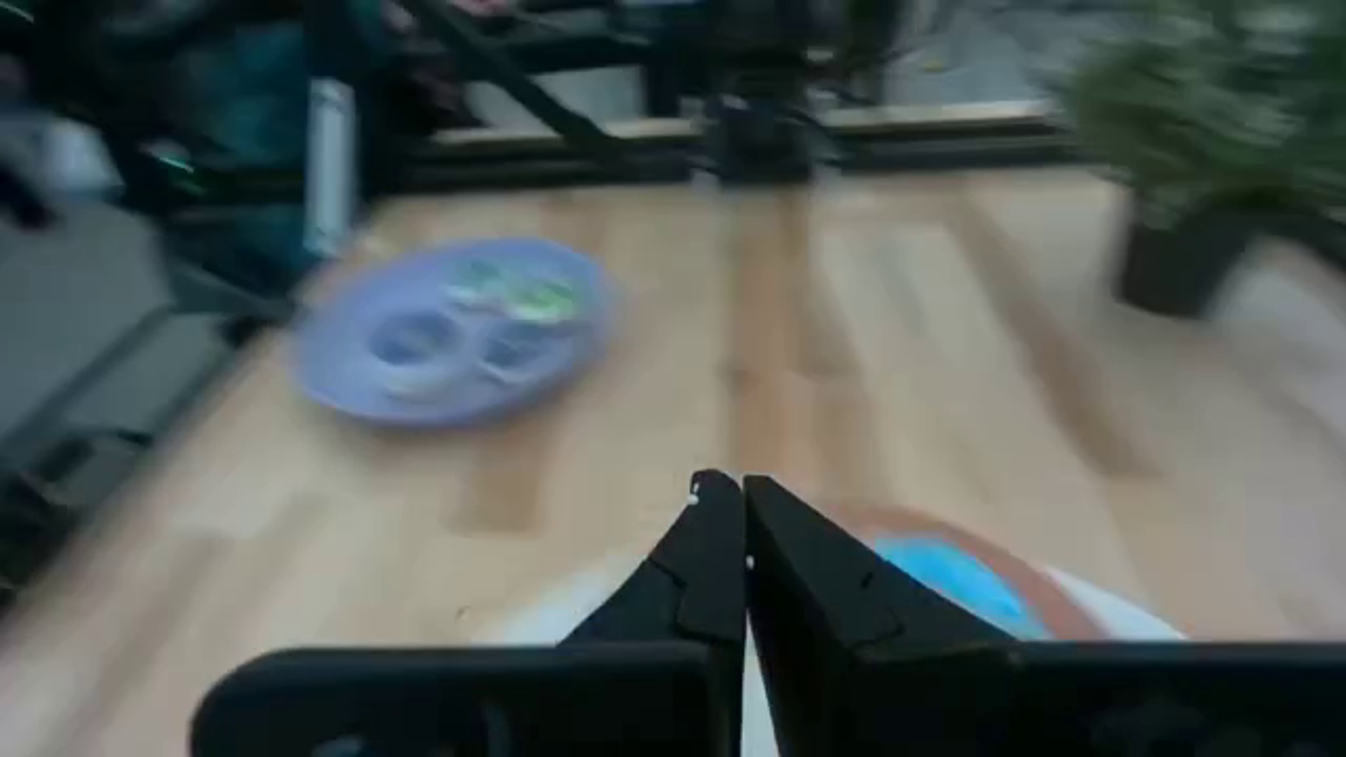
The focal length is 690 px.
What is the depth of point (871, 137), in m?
0.675
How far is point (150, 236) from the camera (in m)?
0.656
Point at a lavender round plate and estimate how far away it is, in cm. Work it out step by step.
Location: (516, 356)
Endpoints: (299, 385), (605, 284)
Size in pixels = sqrt((605 - 299)^2 + (385 - 284)^2) = 322 px
Physical size: about 19.9 cm
Distance = focal length * physical size / size in pixels = 690 * 19.9 / 322 = 42.6 cm
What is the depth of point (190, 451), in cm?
40.3
